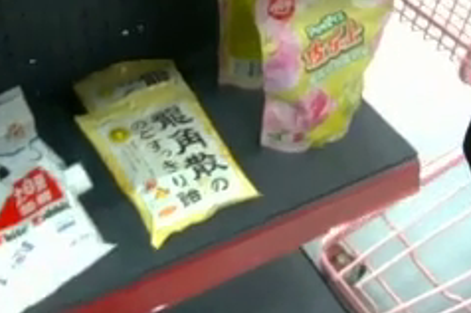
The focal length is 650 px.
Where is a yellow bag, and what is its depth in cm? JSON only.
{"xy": [153, 135], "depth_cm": 73.9}
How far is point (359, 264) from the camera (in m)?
1.161
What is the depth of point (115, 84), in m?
0.814
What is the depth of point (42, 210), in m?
0.659
